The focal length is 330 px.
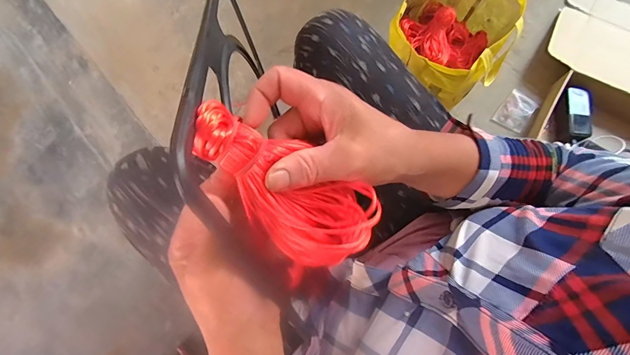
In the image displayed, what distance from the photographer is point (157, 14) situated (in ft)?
3.188

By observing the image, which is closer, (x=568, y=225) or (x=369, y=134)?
(x=369, y=134)

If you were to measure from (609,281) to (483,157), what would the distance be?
12.6cm

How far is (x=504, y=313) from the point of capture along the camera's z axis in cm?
23.8

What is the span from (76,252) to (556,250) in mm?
1071

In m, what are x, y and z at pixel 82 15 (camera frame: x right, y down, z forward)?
(-0.679, -0.473, 0.972)

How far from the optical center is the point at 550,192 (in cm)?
32.7

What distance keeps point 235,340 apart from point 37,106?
112.8 centimetres

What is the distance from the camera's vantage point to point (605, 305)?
19.9 cm

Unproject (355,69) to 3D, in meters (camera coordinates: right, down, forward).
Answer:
(0.056, -0.147, 0.455)

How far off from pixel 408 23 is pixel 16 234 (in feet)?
3.806

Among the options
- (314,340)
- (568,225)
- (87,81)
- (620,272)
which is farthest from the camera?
(87,81)

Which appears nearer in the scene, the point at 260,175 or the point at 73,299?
the point at 260,175

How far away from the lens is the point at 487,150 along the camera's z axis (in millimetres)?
299

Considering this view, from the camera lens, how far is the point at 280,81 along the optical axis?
235 millimetres

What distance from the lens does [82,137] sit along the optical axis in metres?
0.967

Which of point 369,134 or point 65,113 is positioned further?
point 65,113

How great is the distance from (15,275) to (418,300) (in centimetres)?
108.9

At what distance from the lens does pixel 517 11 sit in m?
0.683

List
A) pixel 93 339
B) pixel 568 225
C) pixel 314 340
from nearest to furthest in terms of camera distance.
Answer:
pixel 568 225, pixel 314 340, pixel 93 339

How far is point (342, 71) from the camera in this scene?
0.459m

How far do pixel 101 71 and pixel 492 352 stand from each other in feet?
3.670

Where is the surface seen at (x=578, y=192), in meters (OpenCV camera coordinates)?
(0.237, 0.013, 0.299)
